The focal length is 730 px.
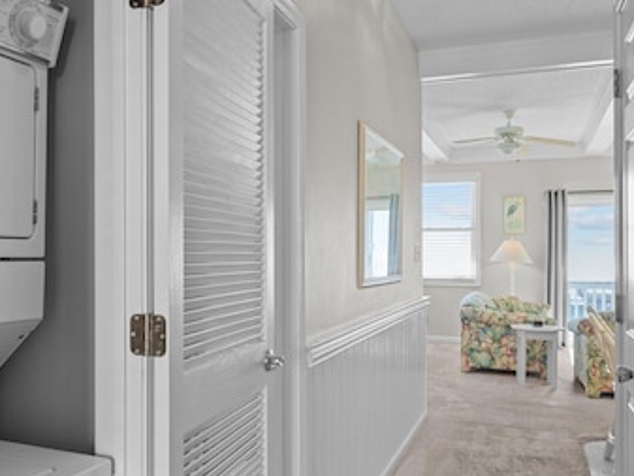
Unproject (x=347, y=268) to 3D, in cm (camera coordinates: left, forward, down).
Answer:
(-12, 318, 13)

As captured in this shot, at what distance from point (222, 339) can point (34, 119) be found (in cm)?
69

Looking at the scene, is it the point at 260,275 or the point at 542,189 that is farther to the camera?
the point at 542,189

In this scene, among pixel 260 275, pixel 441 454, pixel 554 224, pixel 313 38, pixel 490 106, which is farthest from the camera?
pixel 554 224

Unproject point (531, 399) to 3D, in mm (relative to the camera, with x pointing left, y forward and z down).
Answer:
(-1677, 6001, 1282)

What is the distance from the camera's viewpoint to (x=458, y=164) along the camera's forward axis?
10.2 m

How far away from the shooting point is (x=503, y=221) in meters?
10.0

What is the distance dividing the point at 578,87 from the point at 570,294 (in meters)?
4.22

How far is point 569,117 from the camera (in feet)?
25.0

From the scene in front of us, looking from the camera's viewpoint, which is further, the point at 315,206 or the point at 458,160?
the point at 458,160

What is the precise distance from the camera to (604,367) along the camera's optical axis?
5.92 metres

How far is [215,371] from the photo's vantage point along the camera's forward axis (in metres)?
1.72

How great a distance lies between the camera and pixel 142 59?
147 cm

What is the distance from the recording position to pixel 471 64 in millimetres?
4909

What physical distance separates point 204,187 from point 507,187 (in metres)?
8.83

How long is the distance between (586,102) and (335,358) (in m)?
4.92

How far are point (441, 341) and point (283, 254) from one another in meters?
7.81

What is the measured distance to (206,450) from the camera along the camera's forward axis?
5.55ft

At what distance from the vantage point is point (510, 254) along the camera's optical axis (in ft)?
31.4

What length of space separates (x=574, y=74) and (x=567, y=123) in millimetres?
2229

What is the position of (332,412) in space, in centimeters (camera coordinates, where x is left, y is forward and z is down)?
(-5, 286, 68)

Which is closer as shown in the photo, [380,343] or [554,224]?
[380,343]

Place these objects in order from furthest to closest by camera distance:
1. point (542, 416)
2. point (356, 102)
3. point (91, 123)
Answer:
point (542, 416)
point (356, 102)
point (91, 123)
